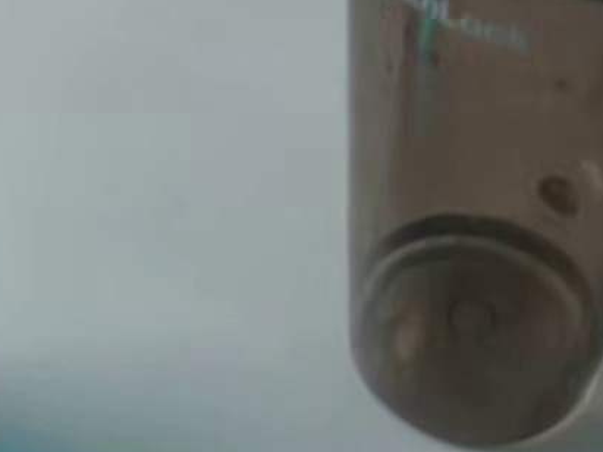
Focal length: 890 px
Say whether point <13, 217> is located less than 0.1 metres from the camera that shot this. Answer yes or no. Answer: No
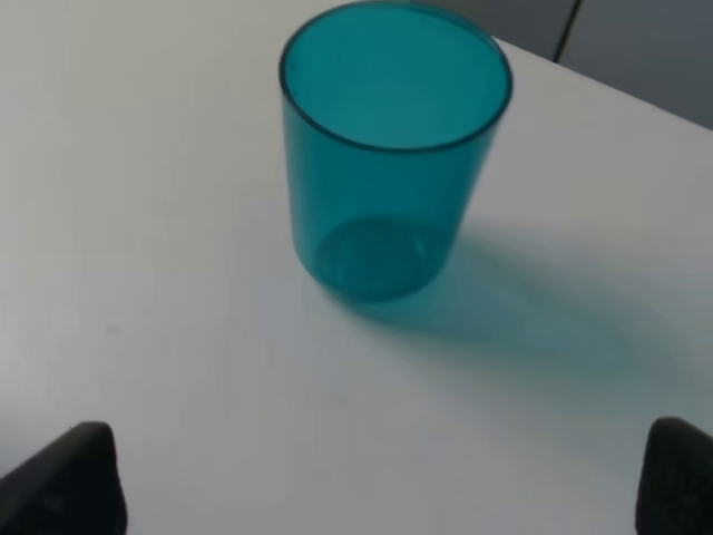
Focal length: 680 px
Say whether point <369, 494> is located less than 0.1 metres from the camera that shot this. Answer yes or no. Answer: No
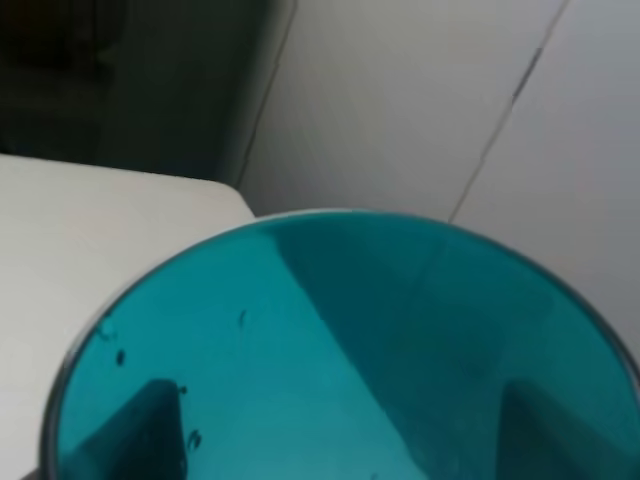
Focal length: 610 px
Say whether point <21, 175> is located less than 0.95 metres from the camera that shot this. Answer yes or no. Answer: Yes
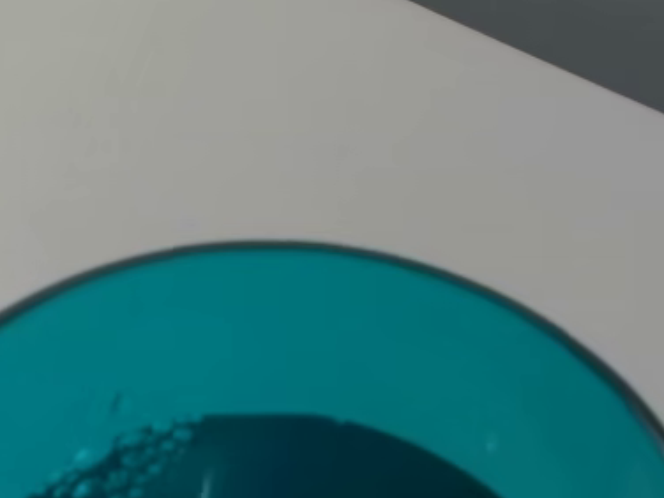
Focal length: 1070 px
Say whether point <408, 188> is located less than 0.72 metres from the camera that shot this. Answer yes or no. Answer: Yes
